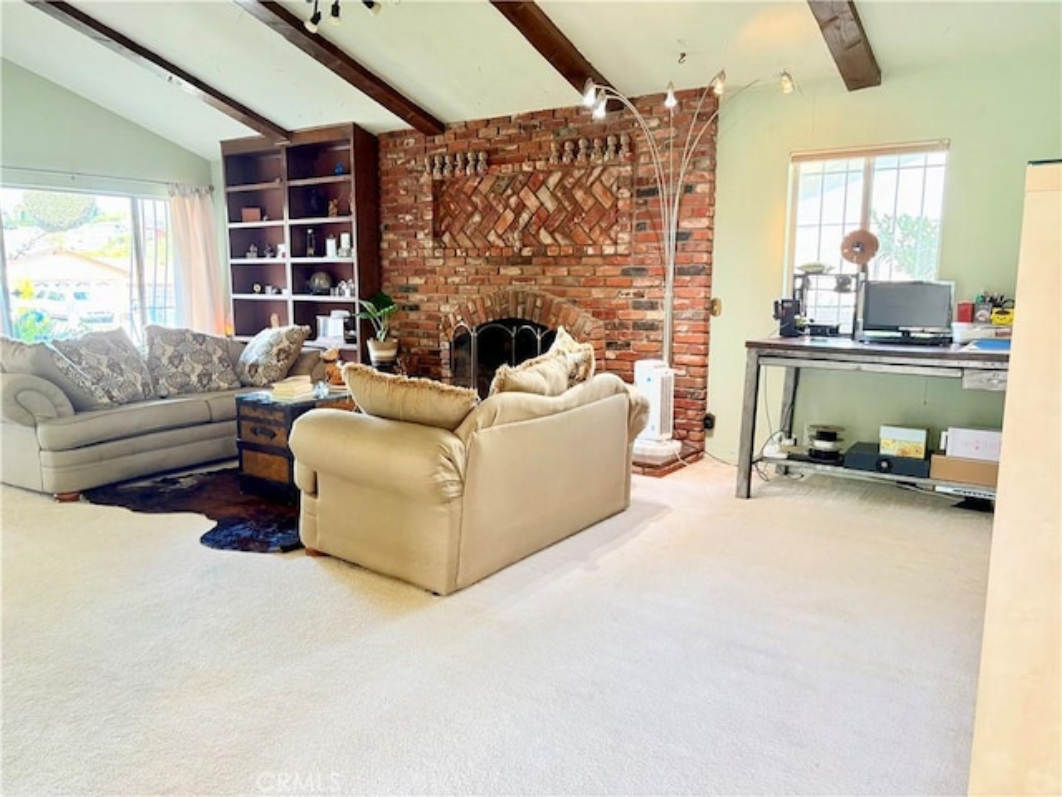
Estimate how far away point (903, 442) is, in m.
3.770
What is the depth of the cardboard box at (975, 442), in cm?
357.8
